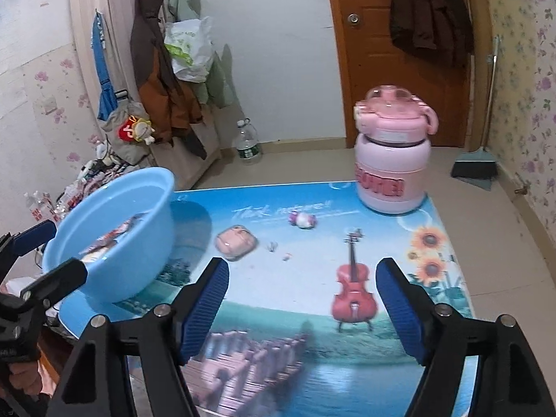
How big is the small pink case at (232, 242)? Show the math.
Real size ~ 4.5 cm
Edge pixels: (219, 251), (250, 232)
Size in pixels = sqrt((250 - 219)**2 + (251 - 232)**2) = 36 px
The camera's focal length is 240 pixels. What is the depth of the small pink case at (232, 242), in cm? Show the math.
Distance from the camera = focal length * real size / size in pixels = 240 * 4.5 / 36 = 30.0 cm
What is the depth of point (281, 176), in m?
1.53
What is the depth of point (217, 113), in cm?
170.1
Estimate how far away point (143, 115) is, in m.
0.96
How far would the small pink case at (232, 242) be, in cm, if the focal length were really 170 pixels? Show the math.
Distance from the camera = focal length * real size / size in pixels = 170 * 4.5 / 36 = 21.2 cm
